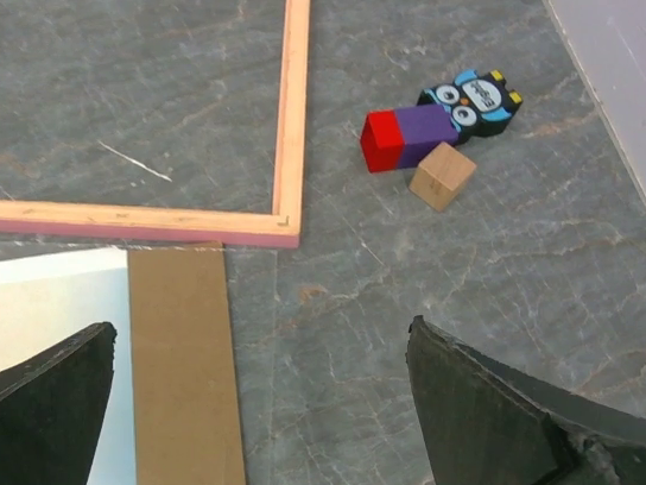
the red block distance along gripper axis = 0.223 metres
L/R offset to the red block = 0.083 metres right
